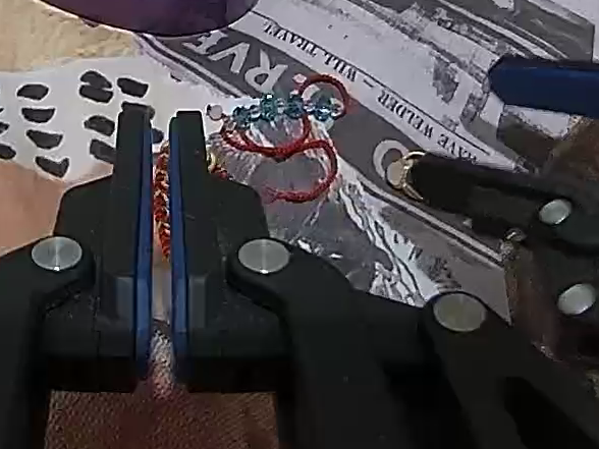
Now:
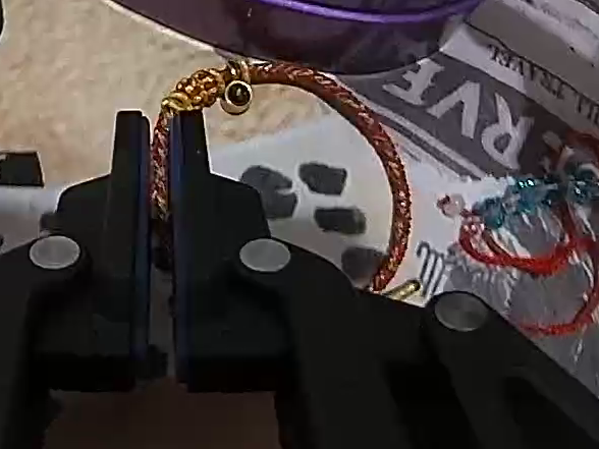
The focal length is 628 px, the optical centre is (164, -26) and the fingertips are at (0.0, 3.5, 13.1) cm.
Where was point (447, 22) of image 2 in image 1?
[228, 5]
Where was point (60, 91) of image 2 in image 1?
out of view
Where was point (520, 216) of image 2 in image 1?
[267, 121]
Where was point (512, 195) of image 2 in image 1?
[259, 106]
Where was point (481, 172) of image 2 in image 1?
[241, 93]
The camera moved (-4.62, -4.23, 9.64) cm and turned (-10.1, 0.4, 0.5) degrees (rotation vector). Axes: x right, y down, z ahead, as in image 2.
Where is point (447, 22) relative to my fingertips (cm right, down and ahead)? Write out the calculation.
Same point in image 1: (228, 5)
Lens distortion: too large to triangulate
Depth by eye ≈ 13.1 cm
Right of the camera ≈ 6.4 cm
Down from the camera ≈ 1.1 cm
From the fingertips = (right, down, depth) − fingertips = (6.4, 1.1, 13.1) − (0.0, 3.5, 13.1) = (6.4, -2.4, 0.0) cm
Would closing now pinch that exact spot? no
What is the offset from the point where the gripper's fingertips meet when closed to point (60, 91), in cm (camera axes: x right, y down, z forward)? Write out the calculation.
Same point in image 1: out of view, so can't triangulate
Depth by eye ≈ 12.9 cm
Right of the camera = (x − centre x) × depth / focal length = (60 − 164) × 12.9 / 628 = -2.1 cm
Down from the camera = (y − centre y) × depth / focal length = (91 − (-26)) × 12.9 / 628 = 2.4 cm
From the fingertips = (right, down, depth) − fingertips = (-2.1, 2.4, 12.9) − (0.0, 3.5, 13.1) = (-2.1, -1.1, -0.2) cm
Would closing now pinch that exact spot? maybe
